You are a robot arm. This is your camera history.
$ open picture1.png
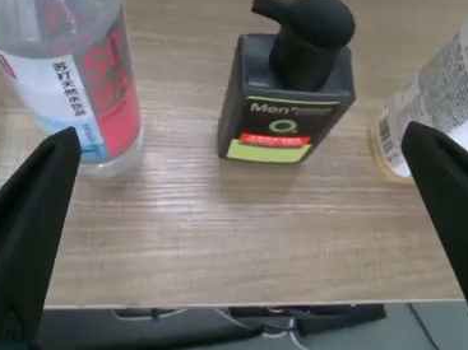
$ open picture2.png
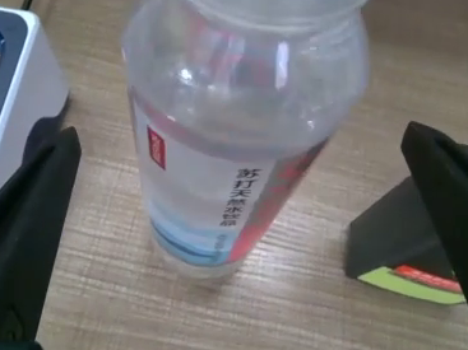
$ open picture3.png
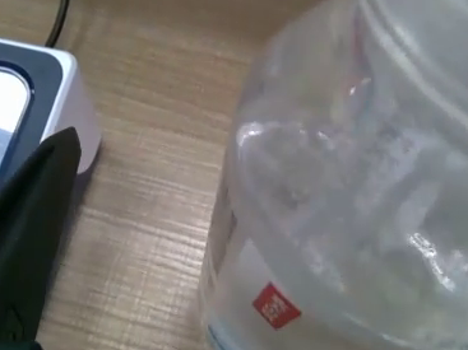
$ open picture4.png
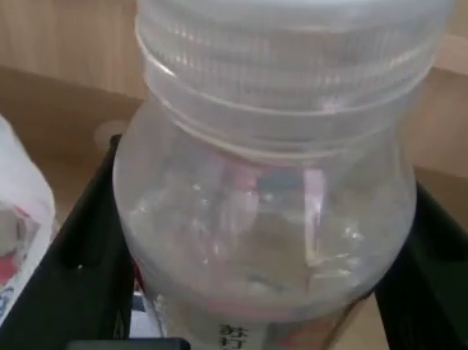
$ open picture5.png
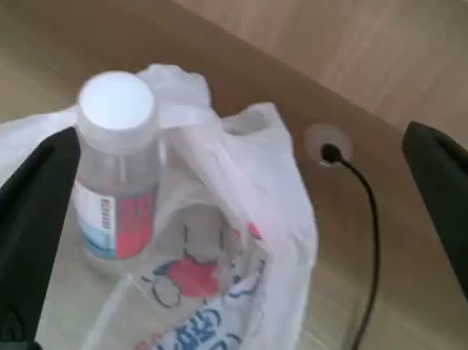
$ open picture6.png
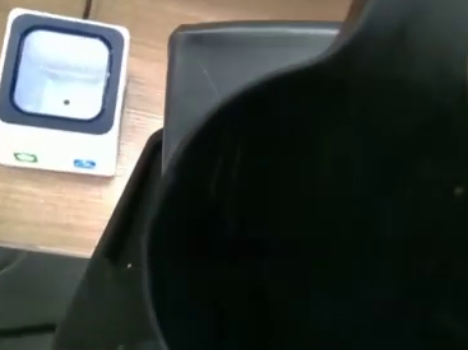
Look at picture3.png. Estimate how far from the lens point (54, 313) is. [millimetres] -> roughly 180 mm
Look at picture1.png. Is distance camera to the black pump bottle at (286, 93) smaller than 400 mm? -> yes
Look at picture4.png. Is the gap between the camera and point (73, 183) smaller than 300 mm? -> no
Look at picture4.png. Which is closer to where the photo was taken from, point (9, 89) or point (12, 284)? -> point (12, 284)
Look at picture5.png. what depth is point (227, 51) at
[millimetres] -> roughly 474 mm
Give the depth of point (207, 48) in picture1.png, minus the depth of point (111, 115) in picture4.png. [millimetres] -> -202 mm
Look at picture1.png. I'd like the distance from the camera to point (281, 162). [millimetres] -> roughly 295 mm
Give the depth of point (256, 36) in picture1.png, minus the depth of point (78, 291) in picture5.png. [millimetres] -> -100 mm
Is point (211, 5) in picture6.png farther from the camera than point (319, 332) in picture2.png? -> yes
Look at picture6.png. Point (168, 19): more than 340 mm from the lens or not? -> yes
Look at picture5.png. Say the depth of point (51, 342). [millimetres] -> roughly 288 mm
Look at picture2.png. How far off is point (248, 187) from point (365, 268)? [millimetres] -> roughly 135 mm
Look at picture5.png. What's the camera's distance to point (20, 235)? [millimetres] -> roughly 81 mm
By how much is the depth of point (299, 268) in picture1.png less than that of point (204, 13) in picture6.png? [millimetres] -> 162 mm
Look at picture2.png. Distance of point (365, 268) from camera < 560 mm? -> yes
